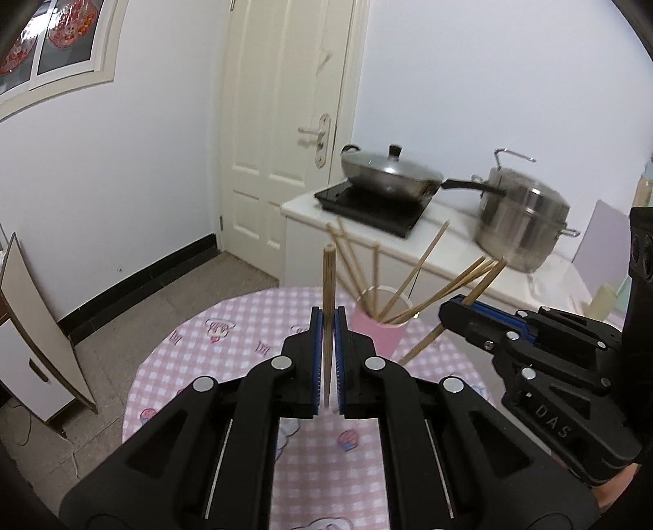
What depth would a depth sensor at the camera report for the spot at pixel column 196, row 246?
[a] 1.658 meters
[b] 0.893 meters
[a]
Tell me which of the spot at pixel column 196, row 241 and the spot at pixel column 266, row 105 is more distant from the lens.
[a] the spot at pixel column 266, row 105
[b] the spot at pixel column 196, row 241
[b]
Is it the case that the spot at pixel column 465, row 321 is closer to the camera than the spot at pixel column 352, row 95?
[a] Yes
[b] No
[a]
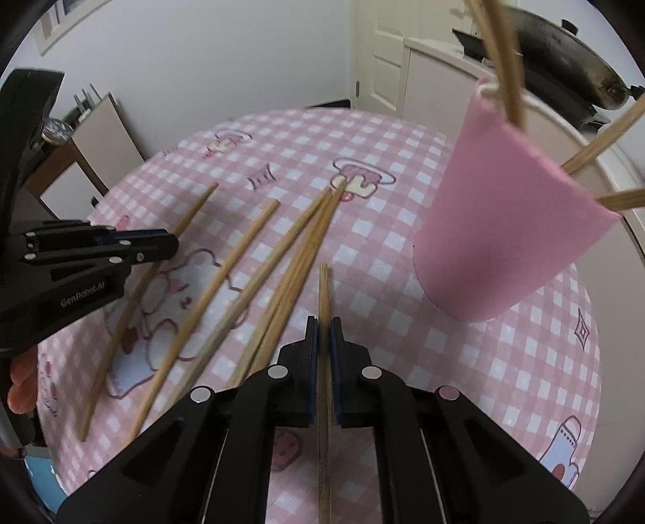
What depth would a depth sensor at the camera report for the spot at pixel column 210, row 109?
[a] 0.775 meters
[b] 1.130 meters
[b]
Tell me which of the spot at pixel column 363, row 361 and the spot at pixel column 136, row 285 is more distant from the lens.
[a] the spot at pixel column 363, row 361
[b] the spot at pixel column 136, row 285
[b]
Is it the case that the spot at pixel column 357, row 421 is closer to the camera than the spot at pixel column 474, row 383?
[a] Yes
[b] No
[a]
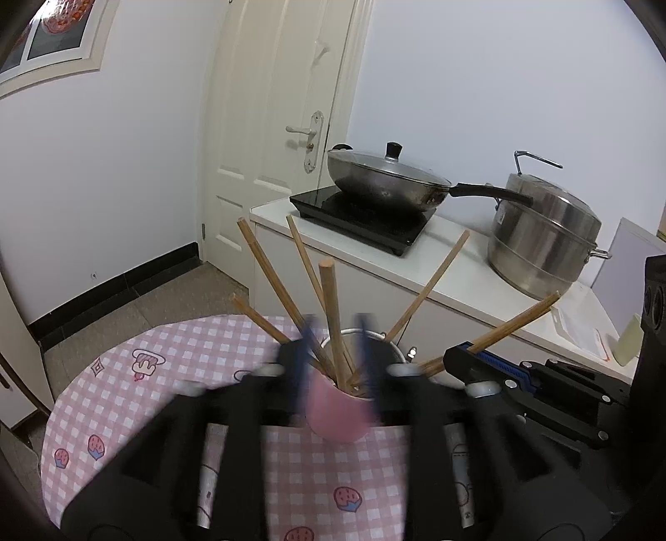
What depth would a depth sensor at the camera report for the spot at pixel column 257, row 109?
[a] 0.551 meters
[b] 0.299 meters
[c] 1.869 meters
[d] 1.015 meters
[d]
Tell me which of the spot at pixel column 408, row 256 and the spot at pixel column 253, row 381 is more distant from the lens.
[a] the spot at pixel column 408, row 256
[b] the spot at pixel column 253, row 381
[a]
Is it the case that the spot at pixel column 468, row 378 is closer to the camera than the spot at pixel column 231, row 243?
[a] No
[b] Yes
[b]
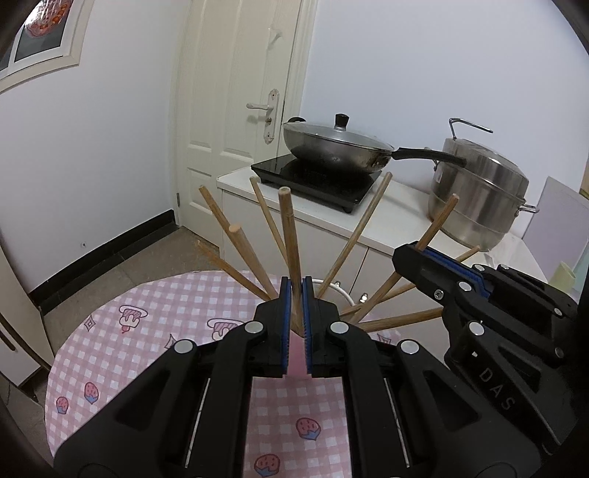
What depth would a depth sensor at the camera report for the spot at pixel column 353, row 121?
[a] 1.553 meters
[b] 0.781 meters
[b]
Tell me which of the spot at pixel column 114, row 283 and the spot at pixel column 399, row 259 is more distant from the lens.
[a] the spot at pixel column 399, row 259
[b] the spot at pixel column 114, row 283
[b]
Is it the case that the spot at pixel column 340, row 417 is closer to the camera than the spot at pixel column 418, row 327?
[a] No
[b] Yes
[b]
